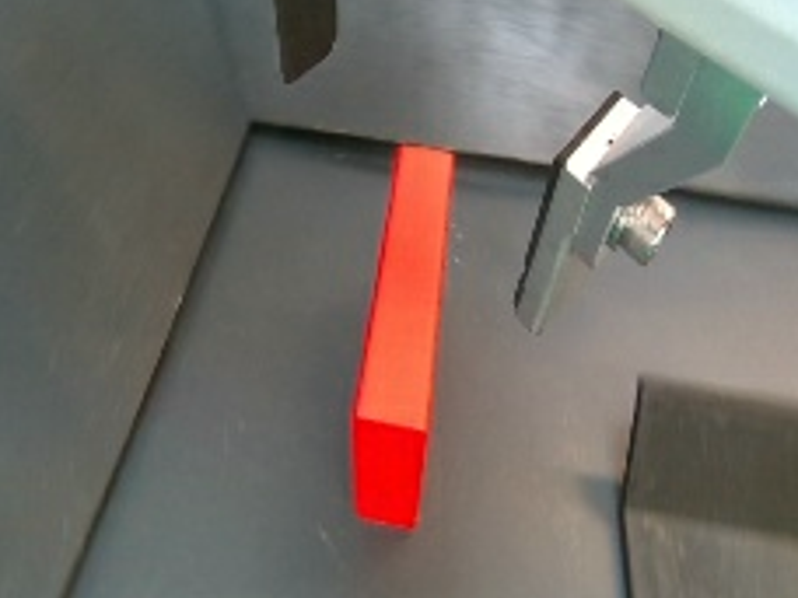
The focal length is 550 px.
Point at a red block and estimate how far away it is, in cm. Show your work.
Location: (397, 393)
Edge pixels: (368, 332), (434, 340)
Apparent size = √((434 − 368)² + (340 − 332)²) = 66 px
Actual size ≈ 2.3 cm
Depth = focal length × actual size / apparent size = 550 × 2.3 / 66 = 19.2 cm
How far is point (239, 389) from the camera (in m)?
0.249
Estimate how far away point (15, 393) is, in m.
0.200
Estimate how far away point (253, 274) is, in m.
0.283
